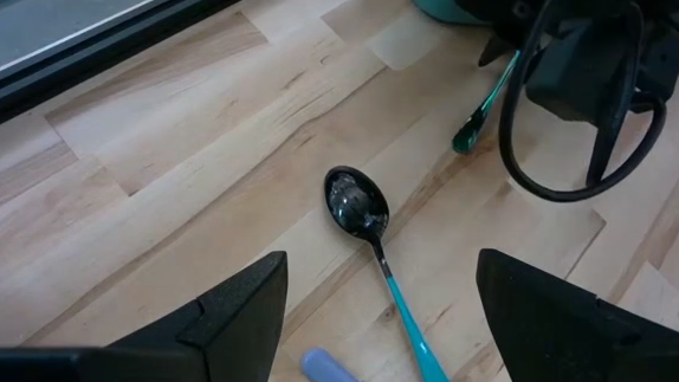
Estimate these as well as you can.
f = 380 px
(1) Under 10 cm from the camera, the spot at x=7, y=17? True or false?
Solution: False.
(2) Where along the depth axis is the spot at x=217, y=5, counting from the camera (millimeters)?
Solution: 327 mm.
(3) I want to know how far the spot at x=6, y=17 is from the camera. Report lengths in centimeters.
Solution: 28.2 cm.
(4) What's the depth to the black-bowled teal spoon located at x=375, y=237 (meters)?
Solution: 0.271 m.
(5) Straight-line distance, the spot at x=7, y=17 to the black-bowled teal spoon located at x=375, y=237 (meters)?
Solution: 0.308 m.
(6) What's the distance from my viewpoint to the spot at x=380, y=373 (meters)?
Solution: 0.251 m.
